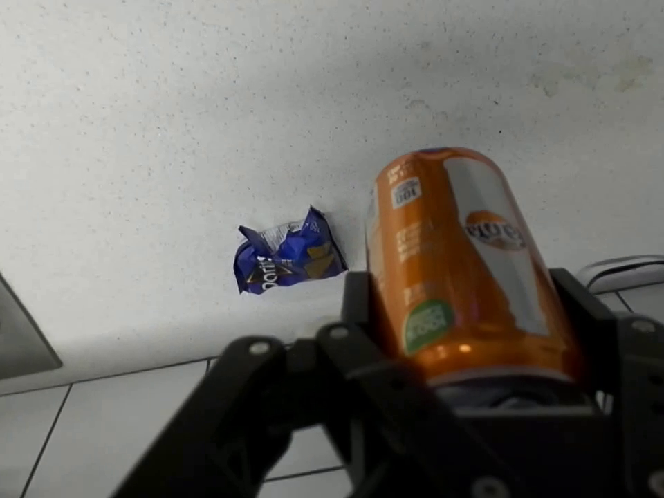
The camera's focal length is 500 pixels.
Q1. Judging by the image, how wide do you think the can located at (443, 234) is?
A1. About 5.0 cm.

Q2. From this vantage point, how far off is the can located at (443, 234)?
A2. About 14.4 cm.

